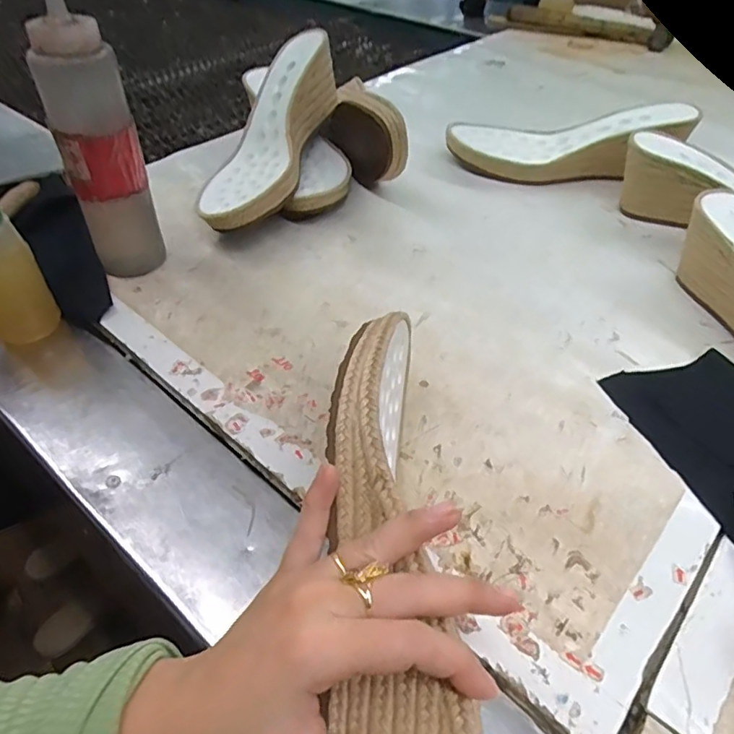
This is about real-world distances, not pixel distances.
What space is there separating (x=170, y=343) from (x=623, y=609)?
0.347 metres

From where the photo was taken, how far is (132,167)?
42.4 centimetres

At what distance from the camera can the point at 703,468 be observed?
0.350 meters

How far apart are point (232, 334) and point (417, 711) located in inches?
11.58

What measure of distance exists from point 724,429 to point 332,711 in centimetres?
30.9

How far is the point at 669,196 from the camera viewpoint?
53.0 cm

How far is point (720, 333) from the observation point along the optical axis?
17.58 inches

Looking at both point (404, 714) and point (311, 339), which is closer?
point (404, 714)

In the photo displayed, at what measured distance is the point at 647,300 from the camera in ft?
1.557

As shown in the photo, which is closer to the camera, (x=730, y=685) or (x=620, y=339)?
(x=730, y=685)

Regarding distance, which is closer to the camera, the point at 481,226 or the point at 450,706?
the point at 450,706

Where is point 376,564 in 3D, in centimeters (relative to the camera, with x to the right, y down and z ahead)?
(0.4, 8.4, 23.4)

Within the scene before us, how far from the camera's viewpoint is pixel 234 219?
47.8cm

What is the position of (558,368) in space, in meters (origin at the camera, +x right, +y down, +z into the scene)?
(0.144, 0.001, 0.413)

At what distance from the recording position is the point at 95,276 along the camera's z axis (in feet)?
1.619

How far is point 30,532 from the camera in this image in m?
1.075

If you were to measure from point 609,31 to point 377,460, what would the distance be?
42.41 inches

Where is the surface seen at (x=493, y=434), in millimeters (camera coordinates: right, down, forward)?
(84, 45, 368)

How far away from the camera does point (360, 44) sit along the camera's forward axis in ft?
3.541

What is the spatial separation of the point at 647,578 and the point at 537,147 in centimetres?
49.4

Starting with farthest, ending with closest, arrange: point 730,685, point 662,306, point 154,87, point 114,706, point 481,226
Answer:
point 154,87 → point 481,226 → point 662,306 → point 730,685 → point 114,706

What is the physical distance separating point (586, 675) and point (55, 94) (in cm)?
48.9

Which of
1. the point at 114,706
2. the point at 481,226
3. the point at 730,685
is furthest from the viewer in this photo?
the point at 481,226
